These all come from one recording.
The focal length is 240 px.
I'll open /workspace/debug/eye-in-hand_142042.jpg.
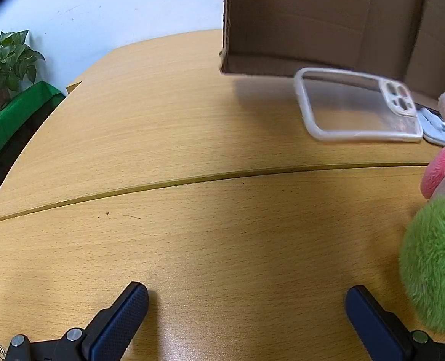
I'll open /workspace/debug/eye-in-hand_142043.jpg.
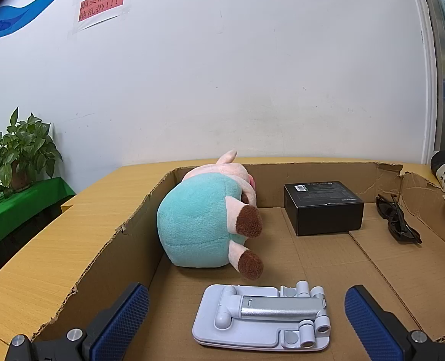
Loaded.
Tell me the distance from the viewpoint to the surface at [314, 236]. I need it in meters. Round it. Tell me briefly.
Close to 0.29 m.
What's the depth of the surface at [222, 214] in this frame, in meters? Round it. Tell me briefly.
Its depth is about 0.20 m.
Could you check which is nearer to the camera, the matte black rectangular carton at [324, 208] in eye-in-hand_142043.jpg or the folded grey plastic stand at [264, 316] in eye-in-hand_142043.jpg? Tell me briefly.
Looks like the folded grey plastic stand.
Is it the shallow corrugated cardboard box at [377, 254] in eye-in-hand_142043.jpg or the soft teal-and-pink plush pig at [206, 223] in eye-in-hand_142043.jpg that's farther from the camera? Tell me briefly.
The shallow corrugated cardboard box lies farther out.
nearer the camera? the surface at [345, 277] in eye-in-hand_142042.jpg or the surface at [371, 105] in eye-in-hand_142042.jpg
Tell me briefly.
It looks like the surface at [345, 277] in eye-in-hand_142042.jpg is nearer.
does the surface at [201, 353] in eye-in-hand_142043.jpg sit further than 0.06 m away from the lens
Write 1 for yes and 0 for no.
1
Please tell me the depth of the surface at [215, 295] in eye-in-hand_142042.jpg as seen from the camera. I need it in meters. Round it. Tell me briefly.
It's 0.11 m away.
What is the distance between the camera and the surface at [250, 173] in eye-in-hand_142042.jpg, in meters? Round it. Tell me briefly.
0.17 m.
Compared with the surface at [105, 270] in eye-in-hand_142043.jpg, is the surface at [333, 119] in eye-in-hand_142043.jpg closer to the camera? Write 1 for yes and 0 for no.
0
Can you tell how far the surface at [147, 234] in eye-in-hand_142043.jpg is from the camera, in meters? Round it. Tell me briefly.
Maybe 0.24 m.
